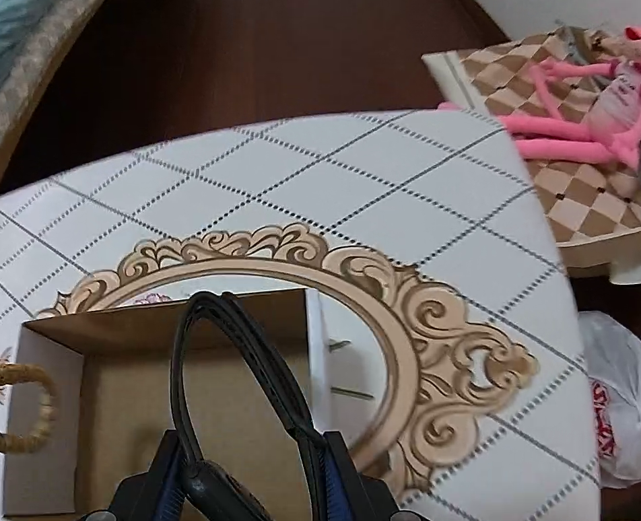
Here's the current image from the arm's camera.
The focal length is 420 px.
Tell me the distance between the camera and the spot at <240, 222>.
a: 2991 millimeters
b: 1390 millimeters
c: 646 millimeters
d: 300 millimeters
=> d
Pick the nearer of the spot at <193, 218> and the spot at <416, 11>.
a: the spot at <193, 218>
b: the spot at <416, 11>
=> a
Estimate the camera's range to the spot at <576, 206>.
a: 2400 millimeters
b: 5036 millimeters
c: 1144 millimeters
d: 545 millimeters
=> d
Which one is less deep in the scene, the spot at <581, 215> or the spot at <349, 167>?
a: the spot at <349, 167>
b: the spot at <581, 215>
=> a
